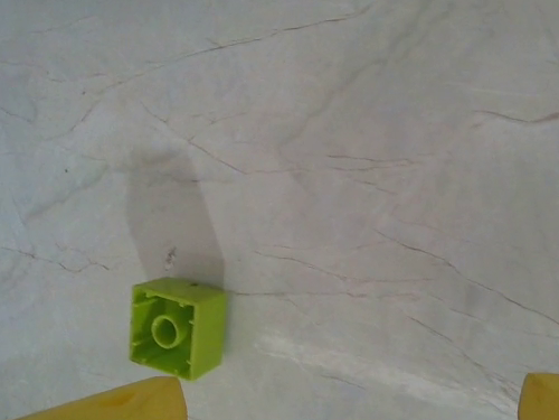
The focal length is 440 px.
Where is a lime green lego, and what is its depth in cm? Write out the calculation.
Location: (178, 314)
Edge pixels: (131, 324), (223, 332)
Apparent size = √((223 - 131)² + (332 - 324)²) = 92 px
True size ≈ 3.6 cm
Distance from the camera = focal length × true size / apparent size = 440 × 3.6 / 92 = 17.2 cm
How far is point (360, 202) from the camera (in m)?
0.159
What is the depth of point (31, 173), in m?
0.218
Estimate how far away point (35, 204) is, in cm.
22.0
